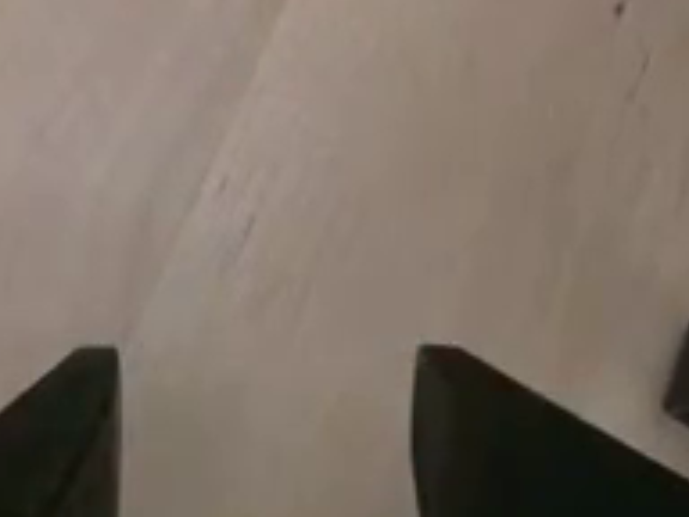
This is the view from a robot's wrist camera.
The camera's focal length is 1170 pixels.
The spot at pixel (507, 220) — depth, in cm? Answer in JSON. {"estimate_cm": 14.2}
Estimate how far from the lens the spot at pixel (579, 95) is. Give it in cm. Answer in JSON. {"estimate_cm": 14.6}
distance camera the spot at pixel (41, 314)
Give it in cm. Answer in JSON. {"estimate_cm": 12.8}
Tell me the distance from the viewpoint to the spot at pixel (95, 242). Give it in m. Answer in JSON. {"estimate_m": 0.131}
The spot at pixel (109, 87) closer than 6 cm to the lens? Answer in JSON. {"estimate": false}
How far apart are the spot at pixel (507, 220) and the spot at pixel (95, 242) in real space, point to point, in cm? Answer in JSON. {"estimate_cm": 4.8}
